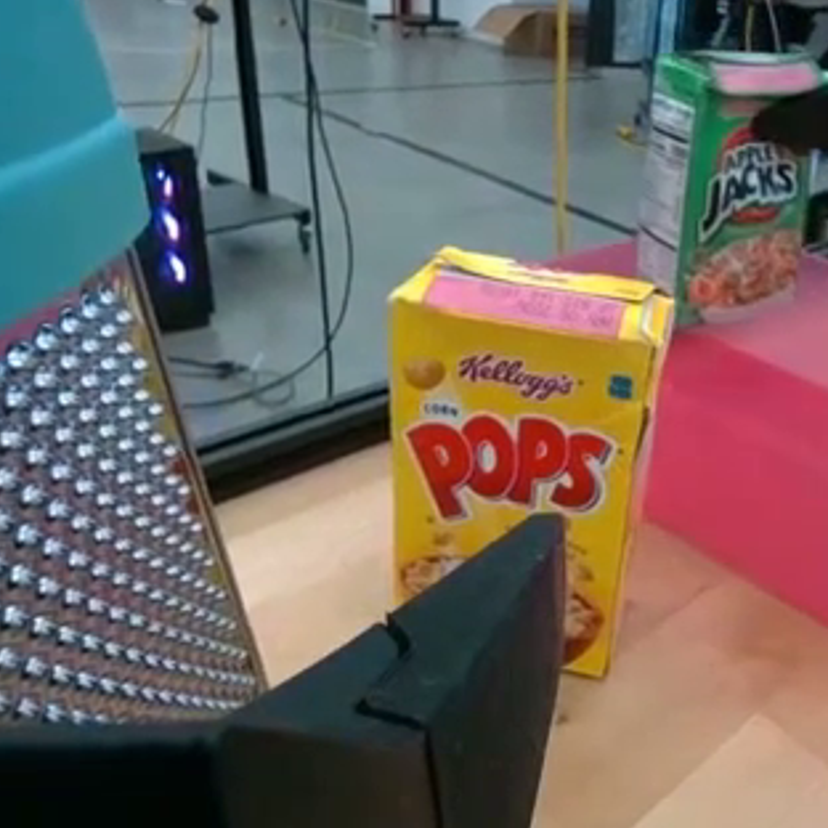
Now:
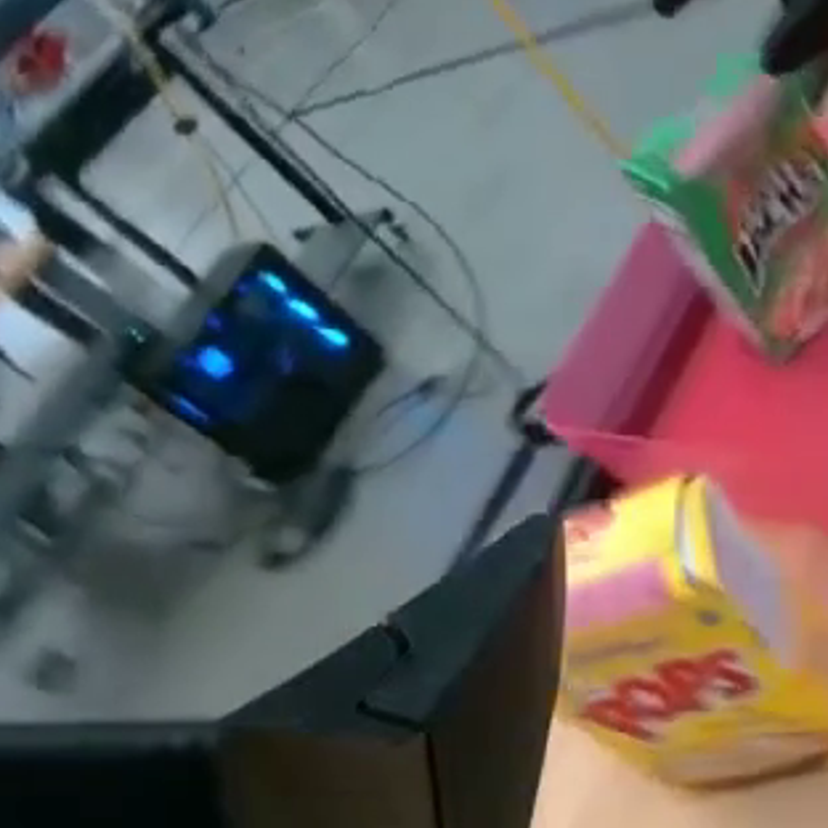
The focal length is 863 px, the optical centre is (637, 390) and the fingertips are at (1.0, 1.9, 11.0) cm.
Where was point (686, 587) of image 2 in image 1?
[633, 334]
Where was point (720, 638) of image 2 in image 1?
[609, 418]
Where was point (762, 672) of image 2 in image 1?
[609, 488]
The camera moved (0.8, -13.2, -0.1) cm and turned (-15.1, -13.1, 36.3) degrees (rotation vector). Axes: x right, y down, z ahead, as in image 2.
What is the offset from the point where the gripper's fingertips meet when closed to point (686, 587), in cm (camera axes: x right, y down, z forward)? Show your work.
In image 1: (633, 334)
Lens distortion: small
Without the rotation = (633, 334) rotated by (15.1, 13.1, -36.3) degrees = (717, 58)
Parallax in y = 58 - 587 = -529 px
Pixels from centre = 58 - 390 = -332 px
Depth = (focal length * move down - pixels from centre * move ahead) / parallax = (863 * (-13.2) - (-332) * (-0.1)) / (-529) = (-11391.6 - 33.2) / (-529) = -11424.8 / (-529) = 21.6 cm
Right of the camera = (x - centre x) * depth / focal length = (686 - 637) * 21.6 / 863 = 1.2 cm
Down from the camera = (y - centre y) * depth / focal length = (587 - 390) * 21.6 / 863 = 4.9 cm
From the fingertips = (right, down, depth) - fingertips = (1.2, 4.9, 21.6) - (1.0, 1.9, 11.0) = (0.2, 3.0, 10.6) cm
If I closed now, would that point be between the fingertips? no
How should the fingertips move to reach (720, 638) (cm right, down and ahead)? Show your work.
In image 1: (609, 418)
Lens distortion: small
Without the rotation = (609, 418) rotated by (15.1, 13.1, -36.3) degrees = (749, 149)
Parallax in y = 149 - 638 = -489 px
Pixels from centre = 149 - 390 = -241 px
Depth = (focal length * move down - pixels from centre * move ahead) / parallax = (863 * (-13.2) - (-241) * (-0.1)) / (-489) = (-11391.6 - 24.1) / (-489) = -11415.7 / (-489) = 23.3 cm
Right of the camera = (x - centre x) * depth / focal length = (720 - 637) * 23.3 / 863 = 2.2 cm
Down from the camera = (y - centre y) * depth / focal length = (638 - 390) * 23.3 / 863 = 6.7 cm
From the fingertips = (right, down, depth) - fingertips = (2.2, 6.7, 23.3) - (1.0, 1.9, 11.0) = (1.2, 4.8, 12.3) cm
If I closed now, would that point be between the fingertips? no
